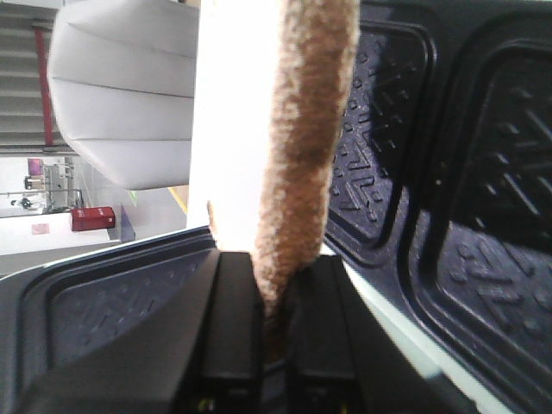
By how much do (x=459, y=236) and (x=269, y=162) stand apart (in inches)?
4.77

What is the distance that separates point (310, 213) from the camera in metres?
0.095

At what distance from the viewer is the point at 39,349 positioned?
20.1cm

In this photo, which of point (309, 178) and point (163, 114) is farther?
point (163, 114)

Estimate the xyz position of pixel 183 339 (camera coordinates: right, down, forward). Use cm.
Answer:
(-1.7, 2.7, 7.5)

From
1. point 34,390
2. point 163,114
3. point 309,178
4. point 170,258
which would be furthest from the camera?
point 163,114

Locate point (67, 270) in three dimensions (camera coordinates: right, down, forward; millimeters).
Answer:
(-122, 48, 250)

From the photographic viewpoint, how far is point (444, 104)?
0.180 meters

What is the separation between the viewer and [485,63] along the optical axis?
6.41 inches

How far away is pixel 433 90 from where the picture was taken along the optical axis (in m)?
0.184

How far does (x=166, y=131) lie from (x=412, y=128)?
1082 millimetres

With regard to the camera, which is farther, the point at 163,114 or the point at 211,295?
the point at 163,114

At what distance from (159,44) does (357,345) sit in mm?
1116

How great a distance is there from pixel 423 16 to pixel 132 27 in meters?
0.984

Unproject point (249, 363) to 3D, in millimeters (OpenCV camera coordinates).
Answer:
(-5, 32, 77)

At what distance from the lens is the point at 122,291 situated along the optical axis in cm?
24.5

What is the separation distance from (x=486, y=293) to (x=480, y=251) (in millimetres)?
17

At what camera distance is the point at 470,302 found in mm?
176

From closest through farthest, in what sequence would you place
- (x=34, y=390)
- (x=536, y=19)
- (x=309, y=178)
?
1. (x=34, y=390)
2. (x=309, y=178)
3. (x=536, y=19)

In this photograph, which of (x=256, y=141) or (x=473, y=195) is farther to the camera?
(x=473, y=195)

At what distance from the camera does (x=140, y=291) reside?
0.806 feet

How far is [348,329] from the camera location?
0.084 m

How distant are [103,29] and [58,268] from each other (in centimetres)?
93.0
